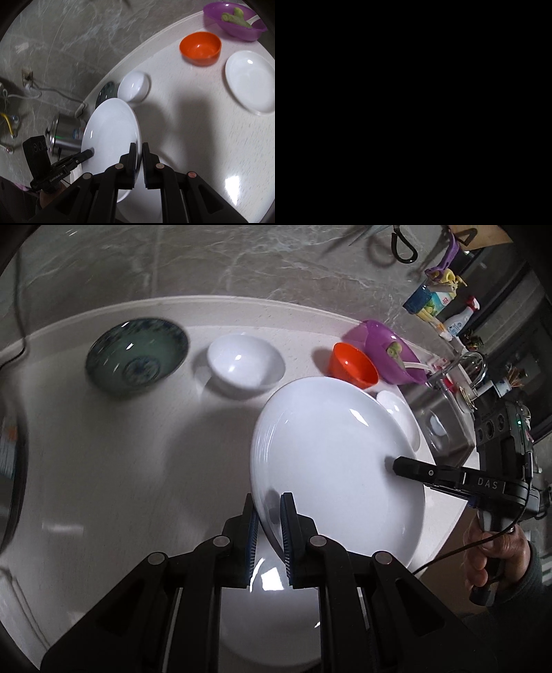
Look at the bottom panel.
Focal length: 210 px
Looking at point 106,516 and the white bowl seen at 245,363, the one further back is the white bowl seen at 245,363.
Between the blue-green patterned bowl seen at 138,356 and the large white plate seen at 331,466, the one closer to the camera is the large white plate.
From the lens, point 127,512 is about 171 mm away.
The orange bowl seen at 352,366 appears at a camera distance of 409 mm.
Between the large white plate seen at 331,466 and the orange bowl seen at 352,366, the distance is 340 mm.
